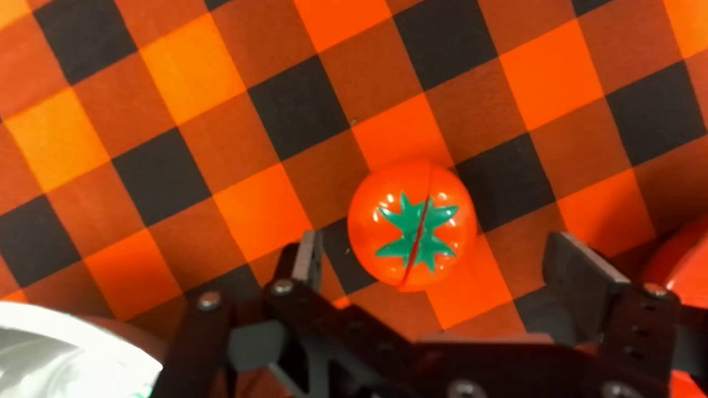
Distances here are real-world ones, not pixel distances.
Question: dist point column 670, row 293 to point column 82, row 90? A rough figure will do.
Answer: ~268 mm

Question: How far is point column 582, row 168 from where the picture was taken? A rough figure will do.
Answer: ~221 mm

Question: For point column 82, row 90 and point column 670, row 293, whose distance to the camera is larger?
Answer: point column 82, row 90

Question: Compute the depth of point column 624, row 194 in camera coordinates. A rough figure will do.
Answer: ~223 mm

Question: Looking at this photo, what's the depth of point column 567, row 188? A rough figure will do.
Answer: ~223 mm

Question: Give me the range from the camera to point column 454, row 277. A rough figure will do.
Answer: ~230 mm

